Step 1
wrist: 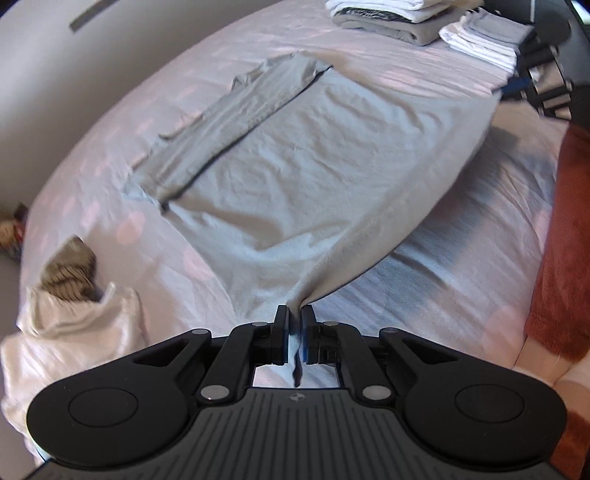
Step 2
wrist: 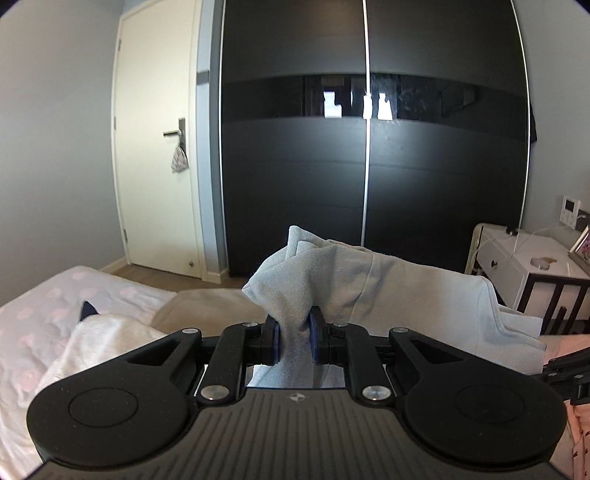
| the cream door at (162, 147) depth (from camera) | 1.56 meters |
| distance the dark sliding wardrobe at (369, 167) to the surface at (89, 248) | 1.96 meters |
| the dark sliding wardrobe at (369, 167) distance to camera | 1.31 meters |
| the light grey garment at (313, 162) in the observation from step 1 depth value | 0.36 meters |
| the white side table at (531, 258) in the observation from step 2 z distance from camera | 0.58 meters |
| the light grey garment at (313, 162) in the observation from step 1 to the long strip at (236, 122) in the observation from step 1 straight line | 0.20 meters |
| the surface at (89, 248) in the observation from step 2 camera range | 1.61 meters |
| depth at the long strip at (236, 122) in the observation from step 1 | 0.46 meters |
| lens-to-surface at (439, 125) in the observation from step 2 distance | 1.11 meters |
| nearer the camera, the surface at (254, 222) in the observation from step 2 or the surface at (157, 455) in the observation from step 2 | The surface at (157, 455) in the observation from step 2 |
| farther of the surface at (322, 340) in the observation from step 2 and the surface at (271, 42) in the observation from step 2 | The surface at (271, 42) in the observation from step 2 |
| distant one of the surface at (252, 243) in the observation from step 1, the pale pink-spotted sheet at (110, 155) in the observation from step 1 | The pale pink-spotted sheet at (110, 155) in the observation from step 1 |
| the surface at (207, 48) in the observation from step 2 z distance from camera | 1.25 meters |
